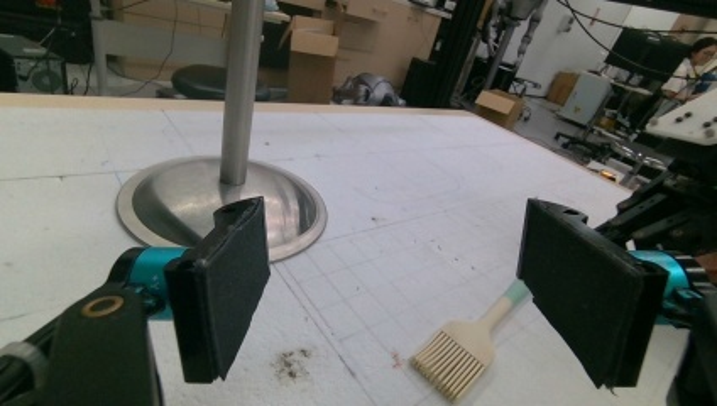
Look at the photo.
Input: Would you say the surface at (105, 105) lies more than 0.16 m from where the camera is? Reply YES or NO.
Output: YES
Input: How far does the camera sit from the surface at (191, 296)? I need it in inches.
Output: 2.6 in
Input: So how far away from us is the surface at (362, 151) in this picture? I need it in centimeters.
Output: 44.2 cm
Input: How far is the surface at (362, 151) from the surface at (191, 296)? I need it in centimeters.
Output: 38.6 cm
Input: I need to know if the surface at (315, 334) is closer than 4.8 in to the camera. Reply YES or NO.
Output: NO
